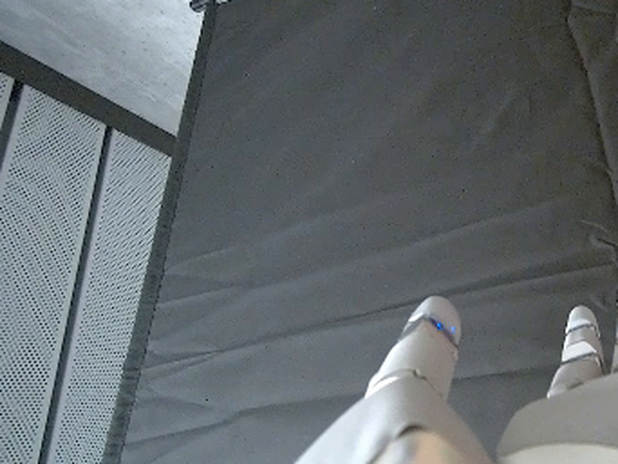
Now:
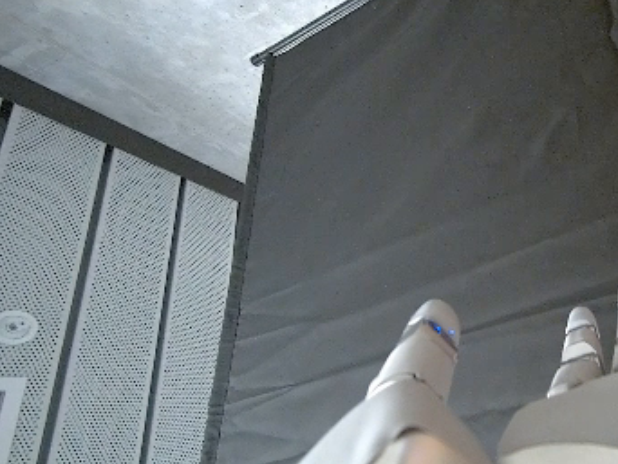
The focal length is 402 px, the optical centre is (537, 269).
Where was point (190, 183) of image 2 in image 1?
[117, 133]
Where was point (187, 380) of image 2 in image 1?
[100, 342]
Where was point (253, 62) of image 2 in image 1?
[193, 7]
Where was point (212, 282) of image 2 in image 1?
[139, 243]
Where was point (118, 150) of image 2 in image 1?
[29, 88]
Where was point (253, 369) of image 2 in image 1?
[175, 333]
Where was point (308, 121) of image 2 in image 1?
[250, 77]
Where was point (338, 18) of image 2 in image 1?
out of view
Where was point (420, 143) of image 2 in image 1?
[368, 111]
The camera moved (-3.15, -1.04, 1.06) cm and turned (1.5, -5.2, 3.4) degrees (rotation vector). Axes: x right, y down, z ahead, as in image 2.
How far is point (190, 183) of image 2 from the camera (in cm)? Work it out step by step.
Same point in image 1: (117, 133)
Lens distortion: small, but non-square pixels can throw off triangulation
Depth by eye: about 137.3 cm
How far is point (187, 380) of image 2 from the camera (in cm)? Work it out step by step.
Same point in image 1: (100, 342)
Lens distortion: small, but non-square pixels can throw off triangulation
Depth by eye: about 123.4 cm
